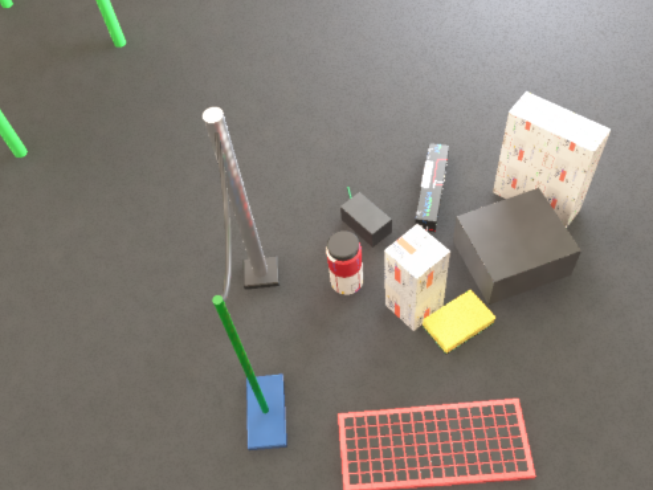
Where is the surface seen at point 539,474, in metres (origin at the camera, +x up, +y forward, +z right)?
(-0.364, 1.140, 0.338)

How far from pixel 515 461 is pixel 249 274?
0.576 metres

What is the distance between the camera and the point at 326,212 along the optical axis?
1.447 m

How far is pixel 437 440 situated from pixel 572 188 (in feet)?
1.642

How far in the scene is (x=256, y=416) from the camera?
3.971ft

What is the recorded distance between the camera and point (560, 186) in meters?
1.300

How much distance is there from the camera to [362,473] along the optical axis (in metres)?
1.144

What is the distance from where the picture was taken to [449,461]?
114.4 centimetres

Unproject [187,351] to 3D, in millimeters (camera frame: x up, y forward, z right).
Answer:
(-195, 1303, -255)

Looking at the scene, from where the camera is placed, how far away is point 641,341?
1249 mm

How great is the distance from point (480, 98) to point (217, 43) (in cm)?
63.8

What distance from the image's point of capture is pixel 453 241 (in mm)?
1382

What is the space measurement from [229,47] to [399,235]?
2.204ft

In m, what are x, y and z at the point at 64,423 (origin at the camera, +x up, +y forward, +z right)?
(-0.315, 1.245, -0.464)

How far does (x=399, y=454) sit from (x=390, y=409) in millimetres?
78

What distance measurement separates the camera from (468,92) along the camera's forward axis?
159.1 centimetres

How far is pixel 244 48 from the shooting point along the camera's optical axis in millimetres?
1724

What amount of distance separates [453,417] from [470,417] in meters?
0.028
